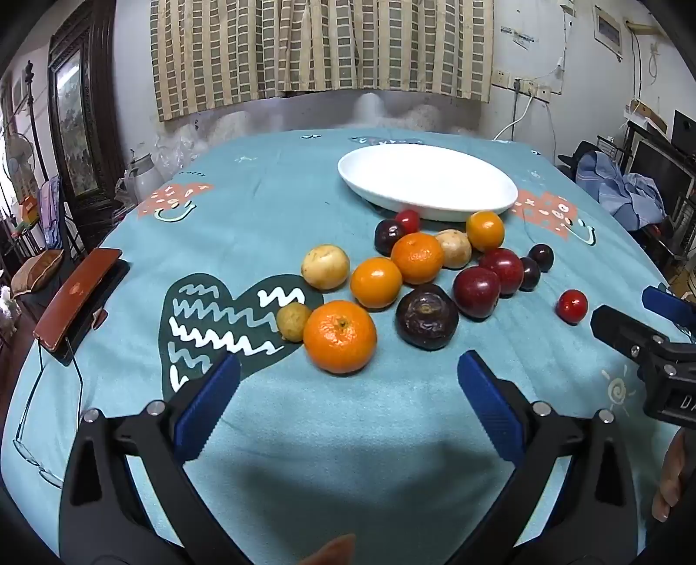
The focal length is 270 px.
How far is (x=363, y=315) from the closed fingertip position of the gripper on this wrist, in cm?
3.4

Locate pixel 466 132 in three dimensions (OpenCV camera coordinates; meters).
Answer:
(0.534, -0.648, 0.993)

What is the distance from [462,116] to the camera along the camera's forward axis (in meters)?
0.95

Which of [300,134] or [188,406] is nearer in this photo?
[188,406]

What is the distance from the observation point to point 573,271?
22.4 centimetres

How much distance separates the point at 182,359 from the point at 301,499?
127 millimetres

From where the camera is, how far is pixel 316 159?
449mm

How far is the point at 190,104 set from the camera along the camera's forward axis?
0.82m

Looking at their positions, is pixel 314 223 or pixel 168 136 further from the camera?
pixel 168 136

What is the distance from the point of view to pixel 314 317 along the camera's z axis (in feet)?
0.52

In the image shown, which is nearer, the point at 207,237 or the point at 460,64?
the point at 207,237

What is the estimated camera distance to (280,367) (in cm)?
16.5

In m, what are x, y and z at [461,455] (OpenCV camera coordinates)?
(0.065, 0.102, 0.116)

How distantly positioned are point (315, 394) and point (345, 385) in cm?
2.0

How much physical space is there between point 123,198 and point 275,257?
107.4 cm

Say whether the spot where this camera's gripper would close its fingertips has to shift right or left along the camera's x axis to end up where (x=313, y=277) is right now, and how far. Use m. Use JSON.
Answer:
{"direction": "left", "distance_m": 0.026}

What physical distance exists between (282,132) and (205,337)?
634 mm

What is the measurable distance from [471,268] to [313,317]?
0.12 m

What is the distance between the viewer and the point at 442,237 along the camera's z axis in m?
0.23

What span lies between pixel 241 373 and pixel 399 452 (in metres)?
0.11

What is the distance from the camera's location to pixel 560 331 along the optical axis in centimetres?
17.2

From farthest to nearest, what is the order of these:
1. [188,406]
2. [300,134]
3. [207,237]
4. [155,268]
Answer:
[300,134] → [207,237] → [155,268] → [188,406]

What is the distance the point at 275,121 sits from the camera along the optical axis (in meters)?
1.01

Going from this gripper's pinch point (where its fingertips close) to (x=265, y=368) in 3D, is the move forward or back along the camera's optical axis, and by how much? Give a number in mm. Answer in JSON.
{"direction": "forward", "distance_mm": 33}

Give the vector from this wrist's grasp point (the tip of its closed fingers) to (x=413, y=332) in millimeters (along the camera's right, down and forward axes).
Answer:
(44, 3, 41)

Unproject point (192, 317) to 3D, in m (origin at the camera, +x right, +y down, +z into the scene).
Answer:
(-0.129, 0.034, 0.193)

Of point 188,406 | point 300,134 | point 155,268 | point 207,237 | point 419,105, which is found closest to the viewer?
point 188,406
